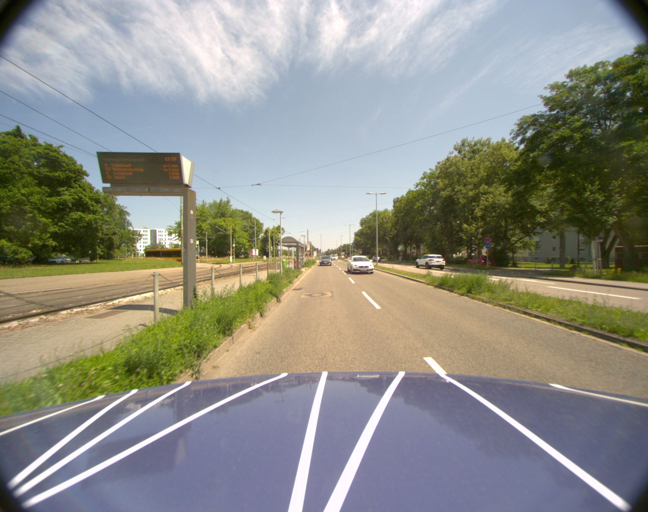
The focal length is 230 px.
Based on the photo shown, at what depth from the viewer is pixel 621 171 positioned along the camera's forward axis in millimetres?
15307

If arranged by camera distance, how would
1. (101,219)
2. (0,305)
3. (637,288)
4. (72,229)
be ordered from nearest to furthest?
(0,305)
(637,288)
(72,229)
(101,219)

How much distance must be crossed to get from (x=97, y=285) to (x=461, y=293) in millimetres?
16562

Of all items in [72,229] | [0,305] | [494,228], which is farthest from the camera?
[72,229]

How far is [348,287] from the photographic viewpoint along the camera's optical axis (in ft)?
36.8

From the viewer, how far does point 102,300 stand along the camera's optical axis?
26.4ft

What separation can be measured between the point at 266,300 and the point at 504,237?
1247 inches

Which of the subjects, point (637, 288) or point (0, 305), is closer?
point (0, 305)

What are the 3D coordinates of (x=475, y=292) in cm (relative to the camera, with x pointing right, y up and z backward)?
(509, -114, -771)

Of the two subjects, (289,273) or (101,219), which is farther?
(101,219)

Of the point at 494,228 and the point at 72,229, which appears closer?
the point at 494,228

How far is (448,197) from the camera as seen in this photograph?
33.7m

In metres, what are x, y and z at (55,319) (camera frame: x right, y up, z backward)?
(-7.04, -1.60, -5.93)

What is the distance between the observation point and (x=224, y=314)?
4.33 meters

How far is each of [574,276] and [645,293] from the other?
21.9ft

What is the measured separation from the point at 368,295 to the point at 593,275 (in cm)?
1589

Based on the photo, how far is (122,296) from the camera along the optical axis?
8.84 meters

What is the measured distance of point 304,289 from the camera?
11.6m

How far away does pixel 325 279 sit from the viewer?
15.4 m

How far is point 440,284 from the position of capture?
9.89m

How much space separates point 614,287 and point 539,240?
46.8 m

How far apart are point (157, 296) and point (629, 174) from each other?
2867 cm

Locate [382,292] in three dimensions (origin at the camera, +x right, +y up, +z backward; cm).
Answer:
(247, -144, -976)
